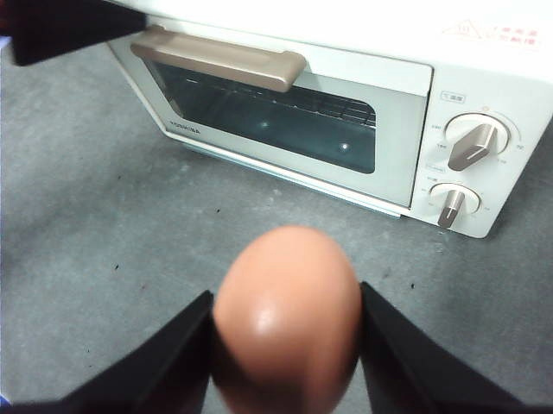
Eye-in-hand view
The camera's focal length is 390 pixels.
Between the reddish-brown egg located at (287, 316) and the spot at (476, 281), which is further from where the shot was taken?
The spot at (476, 281)
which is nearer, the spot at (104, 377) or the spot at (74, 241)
The spot at (104, 377)
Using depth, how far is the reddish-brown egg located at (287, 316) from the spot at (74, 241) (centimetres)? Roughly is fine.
43 centimeters
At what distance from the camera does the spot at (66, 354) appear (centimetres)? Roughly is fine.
38 centimeters
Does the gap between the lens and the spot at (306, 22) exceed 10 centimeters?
Yes
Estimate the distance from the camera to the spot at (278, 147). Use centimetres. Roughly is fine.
38 centimeters
